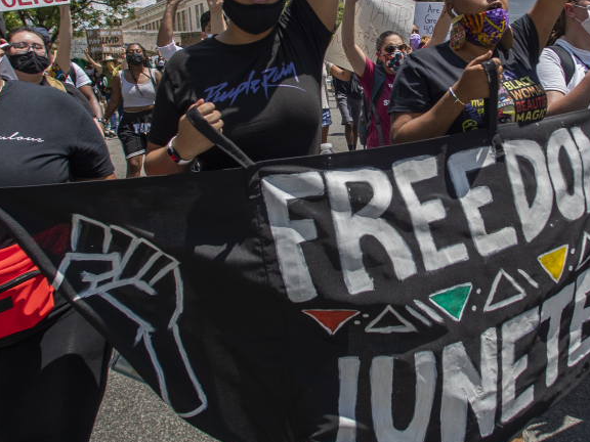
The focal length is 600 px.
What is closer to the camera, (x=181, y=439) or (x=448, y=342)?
(x=448, y=342)

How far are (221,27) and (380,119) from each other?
1.42 meters

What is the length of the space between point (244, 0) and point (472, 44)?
831mm

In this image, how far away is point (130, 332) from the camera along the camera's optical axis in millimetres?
1838

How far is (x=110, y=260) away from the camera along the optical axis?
1.80 meters

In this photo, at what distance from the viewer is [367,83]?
4.97 m

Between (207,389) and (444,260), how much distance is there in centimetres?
76

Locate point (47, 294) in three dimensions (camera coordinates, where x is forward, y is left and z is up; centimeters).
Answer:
(196, 69, -20)

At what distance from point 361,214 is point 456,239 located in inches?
12.5

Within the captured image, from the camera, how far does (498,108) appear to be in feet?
6.34

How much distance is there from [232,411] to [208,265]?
0.44 metres

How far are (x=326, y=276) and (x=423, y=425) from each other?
0.57m

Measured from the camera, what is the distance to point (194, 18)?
7867 centimetres

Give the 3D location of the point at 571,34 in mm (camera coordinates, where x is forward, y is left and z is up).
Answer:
(2794, -1408, 954)

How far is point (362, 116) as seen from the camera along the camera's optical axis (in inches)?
278

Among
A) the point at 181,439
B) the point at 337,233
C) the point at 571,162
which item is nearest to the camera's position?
the point at 337,233

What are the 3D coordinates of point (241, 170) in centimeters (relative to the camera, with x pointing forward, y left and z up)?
(162, 13, 14)

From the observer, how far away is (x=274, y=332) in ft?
5.56

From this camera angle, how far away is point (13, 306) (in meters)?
1.90

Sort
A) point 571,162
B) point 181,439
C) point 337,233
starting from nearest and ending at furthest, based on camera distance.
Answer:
1. point 337,233
2. point 571,162
3. point 181,439

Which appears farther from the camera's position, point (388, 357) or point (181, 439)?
point (181, 439)

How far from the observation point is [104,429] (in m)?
3.21
